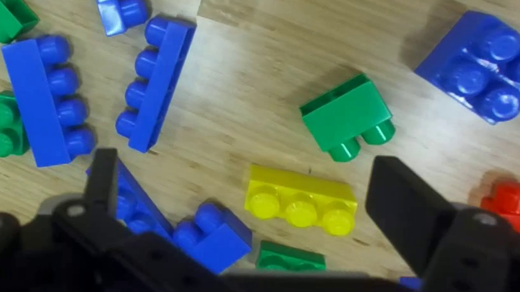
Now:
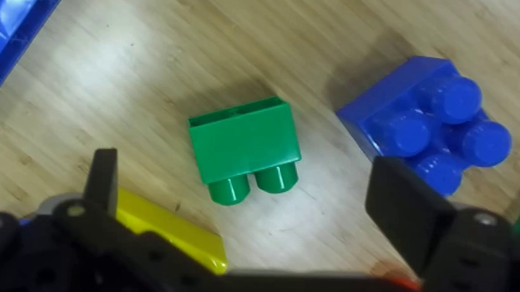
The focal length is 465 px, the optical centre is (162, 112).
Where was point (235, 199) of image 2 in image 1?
[350, 156]
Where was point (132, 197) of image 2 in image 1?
[275, 172]
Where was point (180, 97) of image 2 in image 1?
[288, 93]
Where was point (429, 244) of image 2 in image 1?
on the gripper
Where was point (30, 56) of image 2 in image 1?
[177, 96]
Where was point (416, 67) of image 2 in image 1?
[468, 23]
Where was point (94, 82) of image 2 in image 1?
[225, 101]
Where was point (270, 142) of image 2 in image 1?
[364, 111]
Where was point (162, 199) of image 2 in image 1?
[297, 168]
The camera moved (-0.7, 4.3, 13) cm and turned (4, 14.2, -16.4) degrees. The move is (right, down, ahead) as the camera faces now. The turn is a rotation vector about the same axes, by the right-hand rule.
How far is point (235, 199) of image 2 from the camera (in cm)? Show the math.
In image 1: (350, 156)
Lens distortion: small
Without the rotation = (350, 156) rotated by (-4, -14.2, 16.4) degrees = (206, 218)
Shift in x = 206 - 235 = -29 px
Pixels from centre = 206 - 162 = 44 px
Depth = (focal length × move right - pixels from centre × move ahead) / shift = (465 × (-0.7) - 44 × 13) / (-29) = (-325.5 - 572) / (-29) = -897.5 / (-29) = 30.9 cm
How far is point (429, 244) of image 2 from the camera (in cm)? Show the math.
In image 1: it moves with the camera, so can't triangulate
Depth by eye ≈ 12.7 cm
